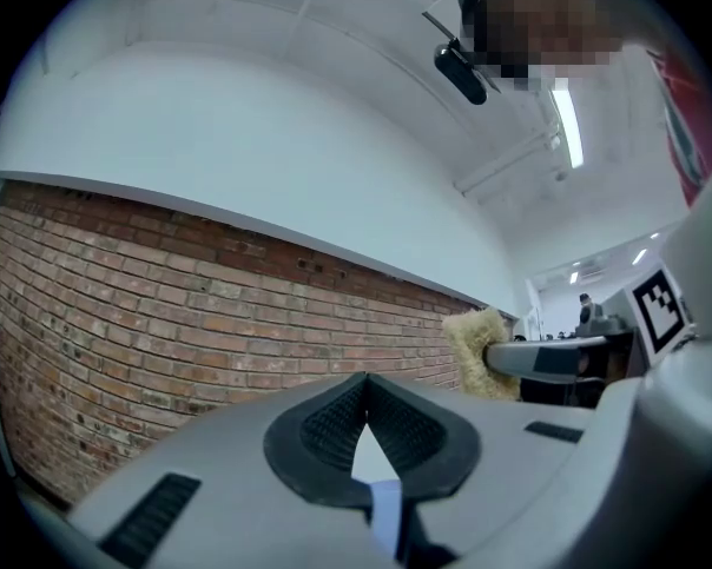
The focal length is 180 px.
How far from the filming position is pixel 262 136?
0.637 meters

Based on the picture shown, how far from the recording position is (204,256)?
1.808 feet

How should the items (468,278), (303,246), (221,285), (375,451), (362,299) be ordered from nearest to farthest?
(375,451) → (221,285) → (303,246) → (362,299) → (468,278)

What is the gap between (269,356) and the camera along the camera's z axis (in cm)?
58.8

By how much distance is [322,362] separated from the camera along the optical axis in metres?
0.684

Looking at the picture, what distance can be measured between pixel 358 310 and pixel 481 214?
255.4 cm

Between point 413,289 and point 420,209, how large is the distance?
579 millimetres

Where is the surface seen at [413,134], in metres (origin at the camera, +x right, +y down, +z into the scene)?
(0.627, -1.697, 1.612)

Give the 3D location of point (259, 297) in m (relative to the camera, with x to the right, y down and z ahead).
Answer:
(-0.362, 0.048, 0.629)

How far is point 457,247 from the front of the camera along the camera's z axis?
1.360 metres

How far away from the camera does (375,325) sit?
0.872 metres

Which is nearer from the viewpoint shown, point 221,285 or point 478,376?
point 478,376

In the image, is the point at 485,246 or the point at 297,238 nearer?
the point at 297,238

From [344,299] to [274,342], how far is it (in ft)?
1.169

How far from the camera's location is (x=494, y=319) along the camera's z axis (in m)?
0.129

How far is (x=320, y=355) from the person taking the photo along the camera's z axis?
0.688 meters

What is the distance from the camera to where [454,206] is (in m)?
1.596

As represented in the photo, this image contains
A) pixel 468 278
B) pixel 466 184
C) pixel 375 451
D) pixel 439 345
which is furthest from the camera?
pixel 466 184

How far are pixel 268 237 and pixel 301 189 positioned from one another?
24.5 centimetres

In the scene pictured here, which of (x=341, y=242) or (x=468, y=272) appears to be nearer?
(x=341, y=242)

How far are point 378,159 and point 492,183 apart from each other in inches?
83.46

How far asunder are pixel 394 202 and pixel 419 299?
636 millimetres

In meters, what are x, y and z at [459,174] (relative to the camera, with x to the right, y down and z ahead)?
(1.403, -1.522, 2.016)
